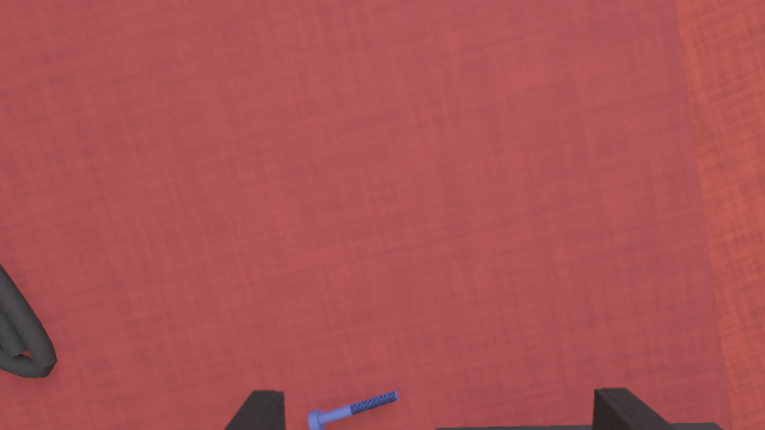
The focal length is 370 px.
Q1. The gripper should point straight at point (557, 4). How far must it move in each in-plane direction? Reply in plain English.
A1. The gripper is lined up with point (557, 4) once it moves 3.3 centimeters to the right and 9.5 centimeters up.

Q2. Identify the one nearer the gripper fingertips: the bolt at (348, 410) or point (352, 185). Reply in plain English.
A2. Comparing distances from the fingertips to the bolt at (348, 410) and to point (352, 185), the shorter one belongs to the bolt at (348, 410).

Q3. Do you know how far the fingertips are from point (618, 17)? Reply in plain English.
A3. The distance separating point (618, 17) from the fingertips is 10.7 centimeters.

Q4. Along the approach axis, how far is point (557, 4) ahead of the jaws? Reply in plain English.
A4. Along the gripper's pointing direction, point (557, 4) lies ahead of the fingertips by 2.8 centimeters.

